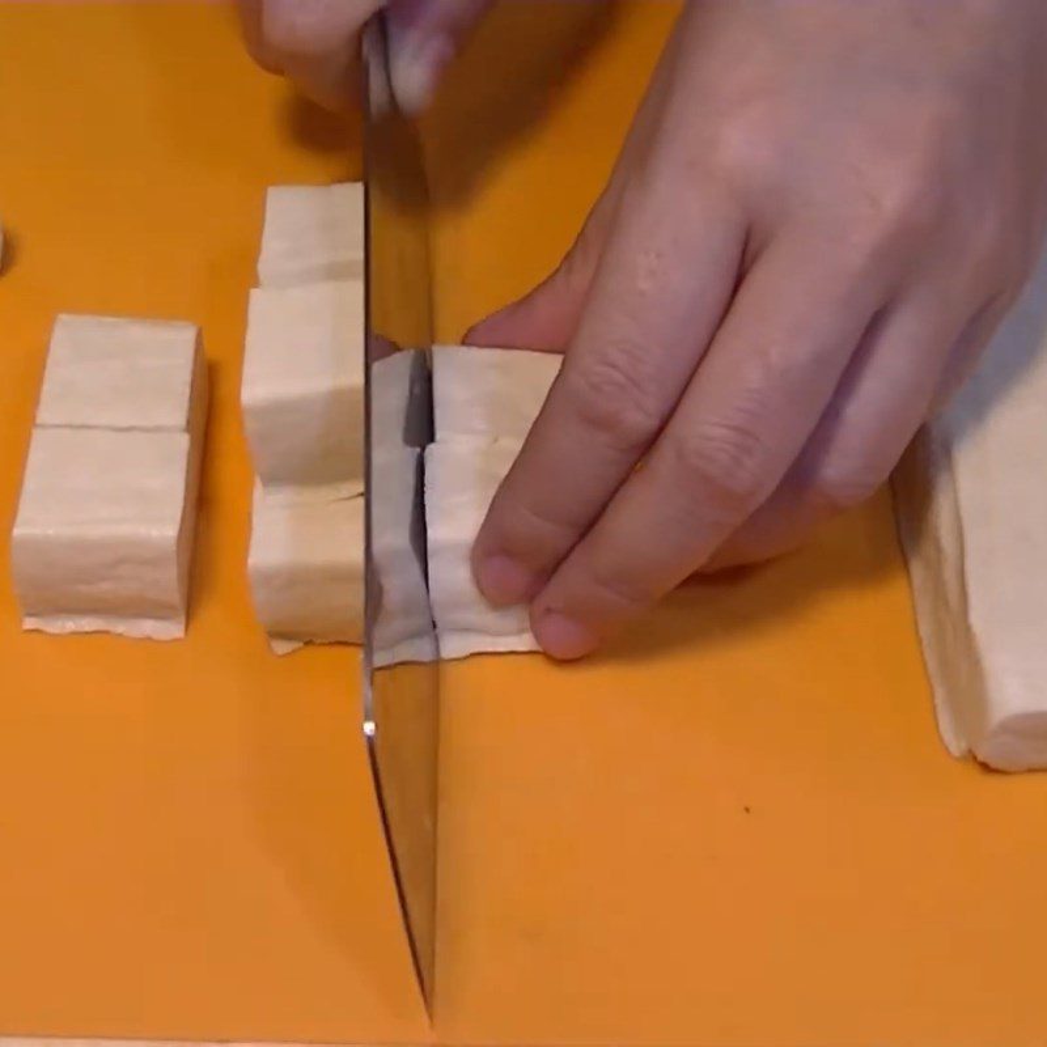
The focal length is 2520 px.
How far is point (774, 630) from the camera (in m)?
0.464
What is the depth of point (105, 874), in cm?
43.6
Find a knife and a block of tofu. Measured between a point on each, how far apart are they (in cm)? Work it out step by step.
Knife: pixel (401, 514), depth ~ 43.8 cm
Block of tofu: pixel (454, 539), depth ~ 44.7 cm
Difference across the image ~ 1.0 cm
Depth difference = 44.7 - 43.8 = 0.9 cm
Distance = sqrt(difference across the image**2 + depth difference**2) = sqrt(1.0**2 + 0.9**2) = 1.3 cm
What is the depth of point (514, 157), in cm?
52.5
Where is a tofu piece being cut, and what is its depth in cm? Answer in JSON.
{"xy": [306, 388], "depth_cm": 45.6}
